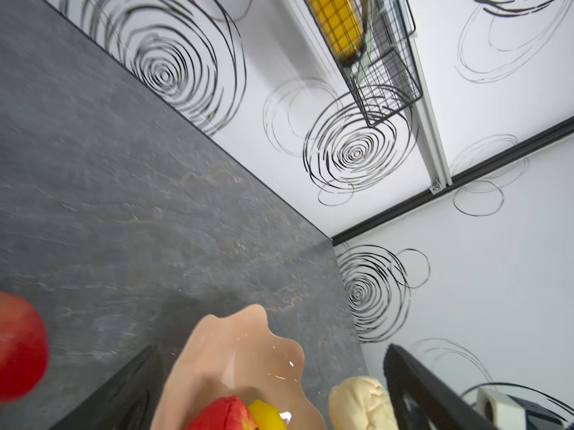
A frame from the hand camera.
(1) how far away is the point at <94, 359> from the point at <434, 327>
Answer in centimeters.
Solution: 78.8
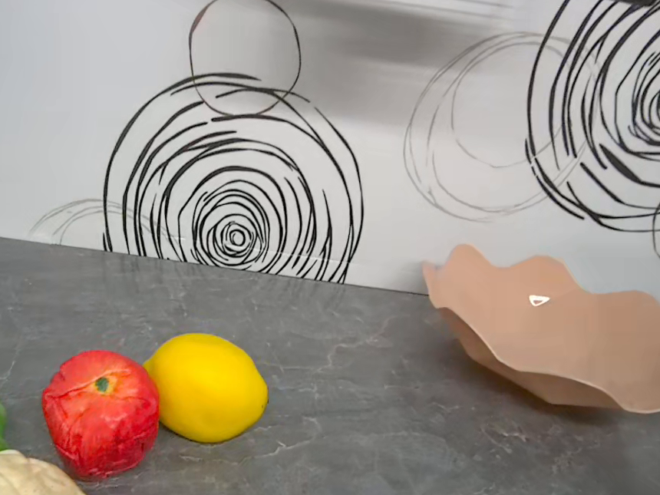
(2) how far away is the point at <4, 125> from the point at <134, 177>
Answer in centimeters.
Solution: 15.6
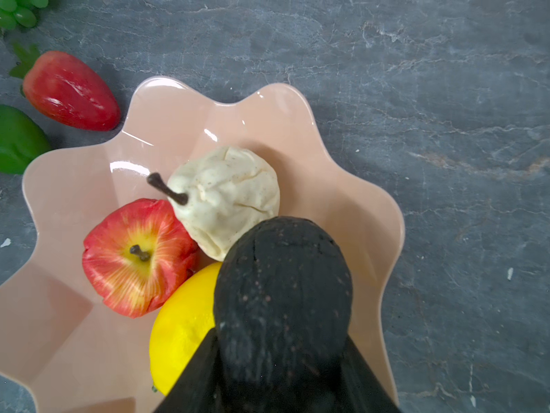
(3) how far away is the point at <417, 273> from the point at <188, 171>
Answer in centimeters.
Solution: 18.2
